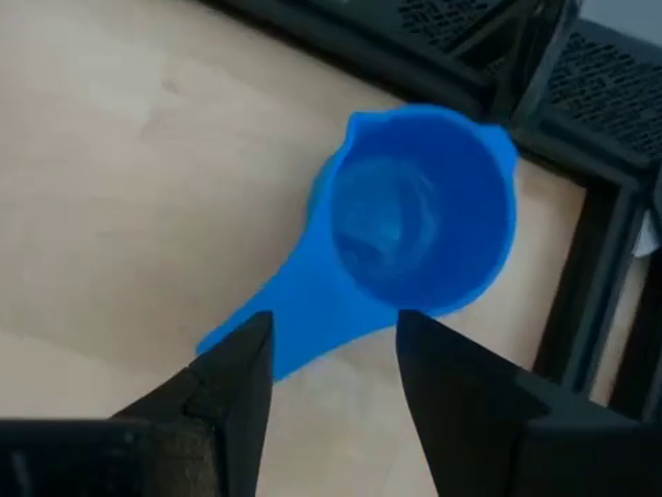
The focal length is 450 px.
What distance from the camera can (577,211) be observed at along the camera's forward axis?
0.238 meters

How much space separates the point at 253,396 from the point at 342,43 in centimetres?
15.8

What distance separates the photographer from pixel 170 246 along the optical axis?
18.1 centimetres

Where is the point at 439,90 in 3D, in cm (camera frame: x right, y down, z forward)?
(4.7, -6.9, 19.9)

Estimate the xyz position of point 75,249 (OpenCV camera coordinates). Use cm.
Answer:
(-10.3, 0.0, 17.0)

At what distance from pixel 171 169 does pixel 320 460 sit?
146mm

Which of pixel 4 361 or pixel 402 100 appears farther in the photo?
pixel 402 100

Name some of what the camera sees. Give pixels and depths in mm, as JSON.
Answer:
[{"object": "blue cup", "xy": [419, 227], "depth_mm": 201}]

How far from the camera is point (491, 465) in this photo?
67 millimetres

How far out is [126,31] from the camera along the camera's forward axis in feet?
0.570

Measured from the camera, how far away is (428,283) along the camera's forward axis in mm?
182

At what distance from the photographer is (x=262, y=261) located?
0.192m

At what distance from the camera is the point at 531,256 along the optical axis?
23.2 cm

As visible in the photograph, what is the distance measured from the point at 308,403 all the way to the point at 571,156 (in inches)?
6.51

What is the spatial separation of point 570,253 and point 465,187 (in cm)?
9.3

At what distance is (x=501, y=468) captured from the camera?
0.065m

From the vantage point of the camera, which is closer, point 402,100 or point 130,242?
point 130,242
